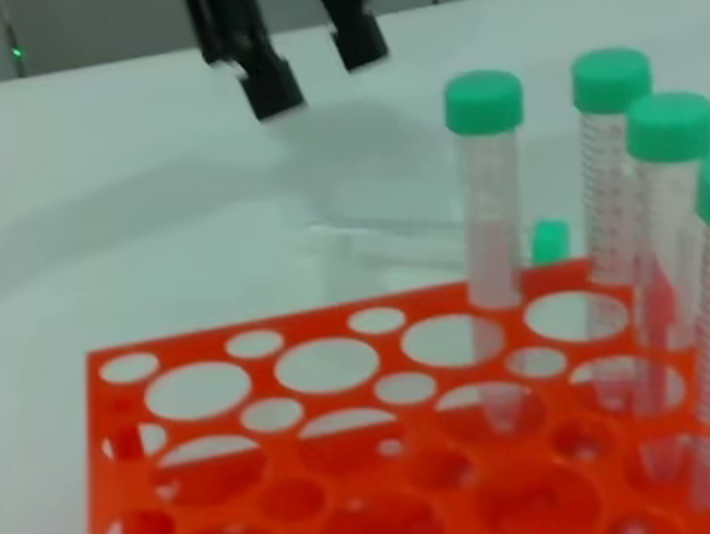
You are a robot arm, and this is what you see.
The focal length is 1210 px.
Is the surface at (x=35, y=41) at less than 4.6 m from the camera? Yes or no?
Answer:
yes
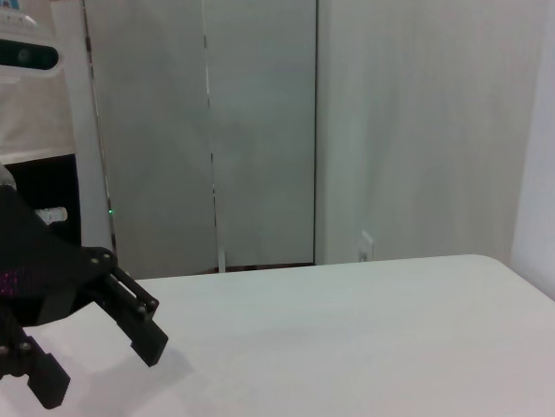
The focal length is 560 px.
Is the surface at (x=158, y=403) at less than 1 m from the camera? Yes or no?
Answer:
yes
